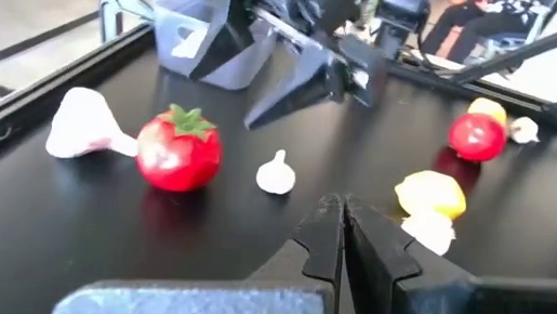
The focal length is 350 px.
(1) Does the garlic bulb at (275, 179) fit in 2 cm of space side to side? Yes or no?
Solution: no
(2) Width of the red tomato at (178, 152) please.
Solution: 6.4 cm
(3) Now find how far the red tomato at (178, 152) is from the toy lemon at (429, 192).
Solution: 23.1 cm
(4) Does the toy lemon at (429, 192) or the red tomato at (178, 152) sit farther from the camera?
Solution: the toy lemon
